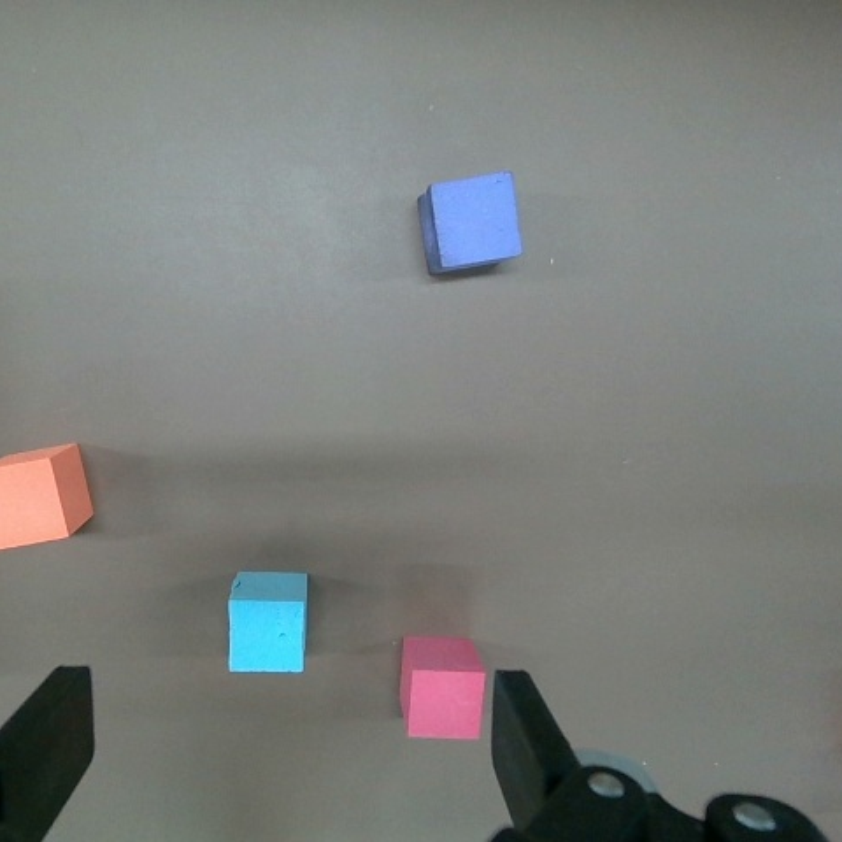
From the camera's view, which of right or left makes the statement 'the resting block located at (269, 600) lies to the ___ of the blue block located at (467, 214)' untrue?
right
If I widen the canvas only on the side opposite where the blue block located at (467, 214) lies relative to the gripper, do I extend the right or left edge?
left
Which direction, right or left, would you tug the resting block located at (269, 600) to get it farther from the middle of the image?
left
Sorting by position in the frame with the lowest in the image listed first, which of the blue block located at (467, 214) or the resting block located at (269, 600) comes first?
the resting block
